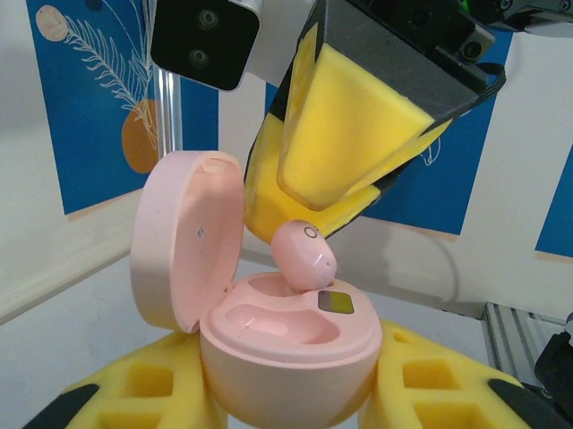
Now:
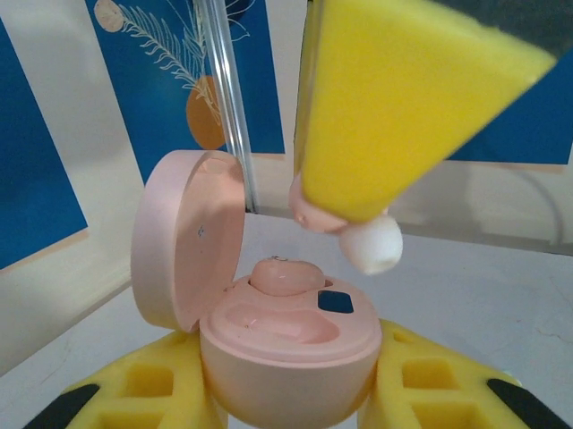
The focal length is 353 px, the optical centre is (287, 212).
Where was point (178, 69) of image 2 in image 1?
[120, 88]
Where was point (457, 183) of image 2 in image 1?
[373, 238]
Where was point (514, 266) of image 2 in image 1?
[412, 320]
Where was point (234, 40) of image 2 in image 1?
hidden
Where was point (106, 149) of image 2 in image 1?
[25, 160]
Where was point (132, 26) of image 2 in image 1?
[76, 39]
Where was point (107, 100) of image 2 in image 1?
[35, 109]
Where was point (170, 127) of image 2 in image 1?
[102, 145]
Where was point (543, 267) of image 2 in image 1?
[435, 323]
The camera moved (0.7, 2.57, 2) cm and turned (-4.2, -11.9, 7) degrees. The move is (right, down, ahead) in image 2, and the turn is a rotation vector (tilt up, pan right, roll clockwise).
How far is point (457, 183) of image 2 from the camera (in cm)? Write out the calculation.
Same point in image 1: (373, 238)
Lens distortion: small
Corrected for the turn = (373, 238) rotated by (4.2, 11.9, -7) degrees = (457, 197)
Shift in y = 197 - 183 = 14 px
Pixels from centre = 197 - 212 = -15 px
Depth = (focal length * move down - pixels from centre * move ahead) / shift = (353 * 2.57 - (-15) * 2) / 14 = (907.21 - (-30)) / 14 = 937.21 / 14 = 66.9 cm
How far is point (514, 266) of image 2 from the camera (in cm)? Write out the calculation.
Same point in image 1: (412, 320)
Lens distortion: small
Corrected for the turn = (412, 320) rotated by (4.2, 11.9, -7) degrees = (511, 280)
Shift in y = 280 - 266 = 14 px
Pixels from centre = 280 - 212 = 68 px
Depth = (focal length * move down - pixels from centre * move ahead) / shift = (353 * 2.57 - 68 * 2) / 14 = (907.21 - 136) / 14 = 771.21 / 14 = 55.1 cm
